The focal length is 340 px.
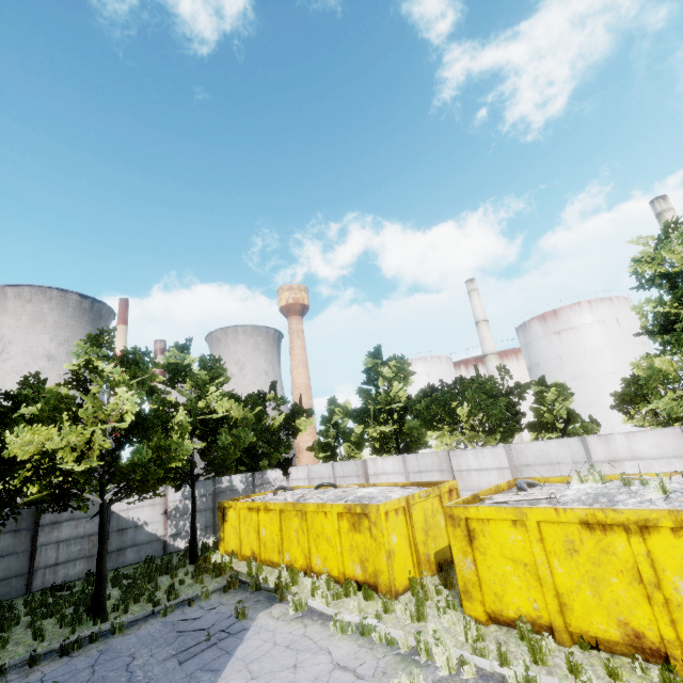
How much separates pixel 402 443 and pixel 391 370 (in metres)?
5.00

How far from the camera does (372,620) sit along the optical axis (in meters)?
8.87

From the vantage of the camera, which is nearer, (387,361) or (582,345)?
(387,361)

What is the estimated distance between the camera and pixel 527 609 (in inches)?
301

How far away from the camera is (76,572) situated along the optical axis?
1686cm

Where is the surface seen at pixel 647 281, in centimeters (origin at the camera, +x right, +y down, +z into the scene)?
(1320, -260, 1474)

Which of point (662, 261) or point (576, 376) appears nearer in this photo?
point (662, 261)

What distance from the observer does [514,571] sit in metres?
7.91

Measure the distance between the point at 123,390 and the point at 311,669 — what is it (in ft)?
36.1

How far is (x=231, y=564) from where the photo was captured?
1602cm

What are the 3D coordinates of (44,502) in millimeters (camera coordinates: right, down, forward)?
(-17161, 9274, 19719)

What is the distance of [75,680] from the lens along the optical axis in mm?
8195

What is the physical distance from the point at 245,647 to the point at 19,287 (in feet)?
289

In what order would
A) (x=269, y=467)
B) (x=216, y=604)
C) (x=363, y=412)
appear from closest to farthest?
(x=216, y=604), (x=363, y=412), (x=269, y=467)

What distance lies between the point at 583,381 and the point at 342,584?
3789 cm

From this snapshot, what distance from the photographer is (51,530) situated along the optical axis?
16.7 m

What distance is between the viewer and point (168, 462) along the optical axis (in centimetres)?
1379

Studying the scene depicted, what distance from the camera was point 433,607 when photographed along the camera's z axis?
9398mm

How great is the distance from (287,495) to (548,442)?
1170 centimetres

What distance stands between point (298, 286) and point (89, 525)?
217 ft

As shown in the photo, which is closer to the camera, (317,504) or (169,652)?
(169,652)

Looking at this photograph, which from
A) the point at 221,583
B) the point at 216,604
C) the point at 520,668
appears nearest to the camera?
the point at 520,668

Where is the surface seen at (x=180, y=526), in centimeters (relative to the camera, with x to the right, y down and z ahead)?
(-963, 1111, 2048)
